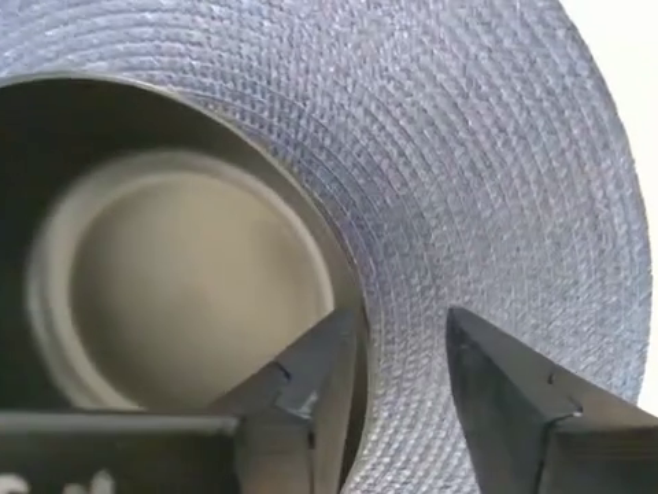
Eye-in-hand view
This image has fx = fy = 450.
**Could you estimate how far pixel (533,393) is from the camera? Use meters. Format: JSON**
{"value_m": 0.061}

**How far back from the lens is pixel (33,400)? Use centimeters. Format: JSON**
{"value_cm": 17.2}

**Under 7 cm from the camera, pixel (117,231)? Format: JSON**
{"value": false}

